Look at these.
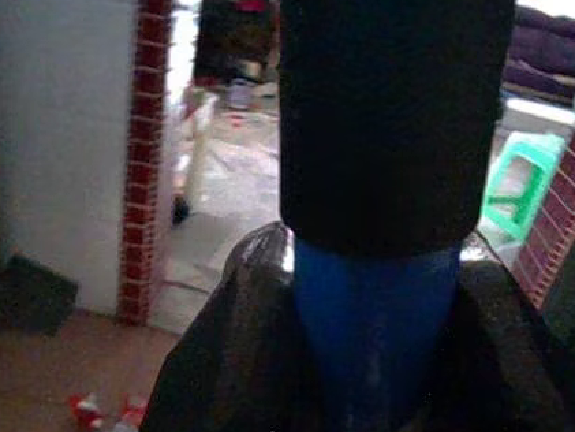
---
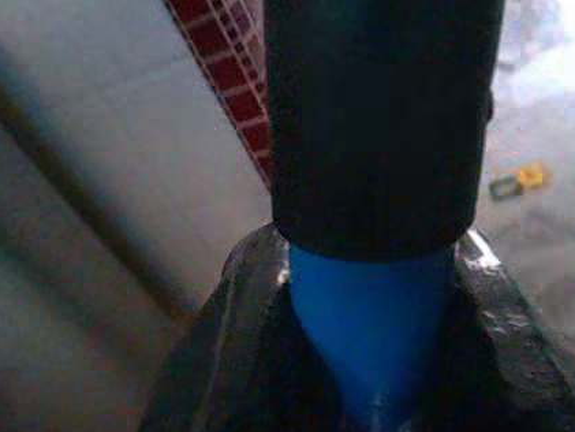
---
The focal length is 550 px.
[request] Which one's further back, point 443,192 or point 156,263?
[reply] point 156,263
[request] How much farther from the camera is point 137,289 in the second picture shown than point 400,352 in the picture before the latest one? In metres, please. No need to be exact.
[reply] 0.88 m
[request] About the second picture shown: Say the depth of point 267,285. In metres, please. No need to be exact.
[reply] 0.07 m
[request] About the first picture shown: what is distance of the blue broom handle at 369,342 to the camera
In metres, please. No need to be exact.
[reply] 0.07 m
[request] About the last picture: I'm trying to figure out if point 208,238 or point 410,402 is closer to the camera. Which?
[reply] point 410,402
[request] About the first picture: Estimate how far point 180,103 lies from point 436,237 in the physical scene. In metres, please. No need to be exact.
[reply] 1.20 m
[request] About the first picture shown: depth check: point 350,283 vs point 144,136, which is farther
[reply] point 144,136
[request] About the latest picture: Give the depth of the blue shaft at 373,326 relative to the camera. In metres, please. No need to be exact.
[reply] 0.06 m
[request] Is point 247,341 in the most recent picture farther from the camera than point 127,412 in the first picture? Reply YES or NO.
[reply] NO
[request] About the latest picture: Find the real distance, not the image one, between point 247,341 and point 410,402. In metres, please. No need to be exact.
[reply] 0.02 m
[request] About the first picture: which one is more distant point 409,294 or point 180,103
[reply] point 180,103
